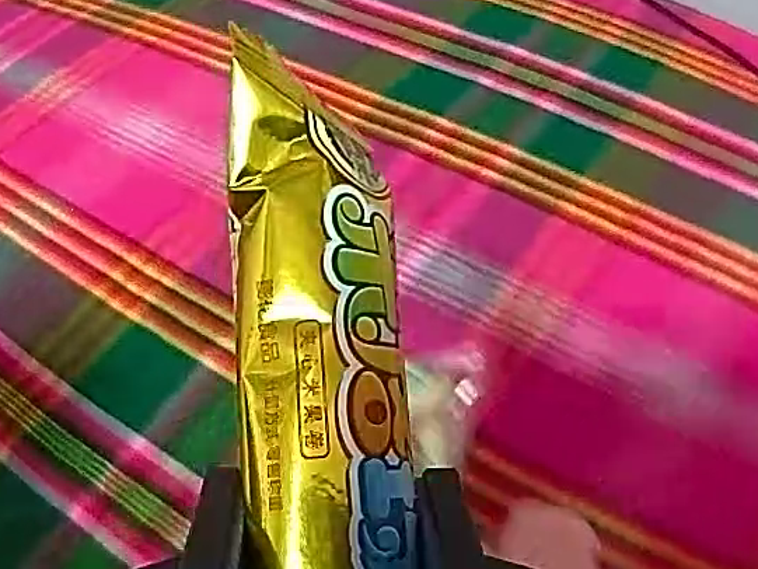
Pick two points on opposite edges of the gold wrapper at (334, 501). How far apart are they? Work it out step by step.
True size ≈ 2.2 cm
Edges: (247, 507), (415, 496)
Apparent size = √((415 − 247)² + (507 − 496)²) = 168 px
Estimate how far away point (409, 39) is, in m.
0.454
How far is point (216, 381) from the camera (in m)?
0.312
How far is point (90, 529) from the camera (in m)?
0.273
